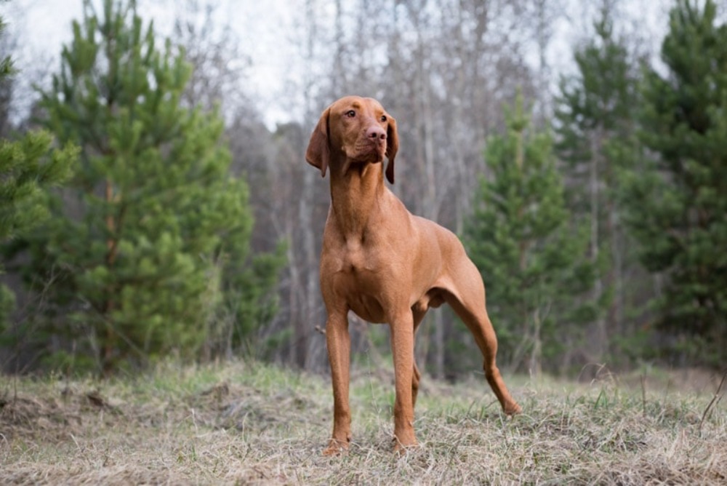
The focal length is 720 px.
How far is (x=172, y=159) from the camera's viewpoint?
38.2ft

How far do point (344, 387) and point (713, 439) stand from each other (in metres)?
1.93

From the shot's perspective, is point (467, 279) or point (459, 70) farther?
point (459, 70)

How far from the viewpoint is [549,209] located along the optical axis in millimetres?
14656

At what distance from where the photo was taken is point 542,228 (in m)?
14.8

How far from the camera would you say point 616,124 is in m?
19.7

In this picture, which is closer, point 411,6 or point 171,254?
point 171,254

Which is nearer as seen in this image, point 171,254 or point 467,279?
point 467,279

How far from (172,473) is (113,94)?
383 inches

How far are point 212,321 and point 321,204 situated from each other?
1371 centimetres

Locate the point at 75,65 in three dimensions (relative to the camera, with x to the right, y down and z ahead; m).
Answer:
(-4.51, -2.78, 11.26)

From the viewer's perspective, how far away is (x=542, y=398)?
4.97 meters

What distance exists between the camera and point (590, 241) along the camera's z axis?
20.1 meters

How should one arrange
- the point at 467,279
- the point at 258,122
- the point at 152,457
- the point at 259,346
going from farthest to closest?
the point at 258,122, the point at 259,346, the point at 467,279, the point at 152,457

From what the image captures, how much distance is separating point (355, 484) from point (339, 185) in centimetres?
160

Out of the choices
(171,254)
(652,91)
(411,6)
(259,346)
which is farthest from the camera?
(411,6)

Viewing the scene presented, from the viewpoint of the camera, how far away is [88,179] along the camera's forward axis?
11367mm

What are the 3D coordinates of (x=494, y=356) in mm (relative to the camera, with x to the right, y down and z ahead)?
(879, 757, 4805)

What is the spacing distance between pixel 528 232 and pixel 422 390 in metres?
7.27

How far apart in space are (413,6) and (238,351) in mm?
12471

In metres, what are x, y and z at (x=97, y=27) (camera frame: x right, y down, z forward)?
(-4.24, -3.43, 11.41)

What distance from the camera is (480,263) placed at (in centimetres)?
1485

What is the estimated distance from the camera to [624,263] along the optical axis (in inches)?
843
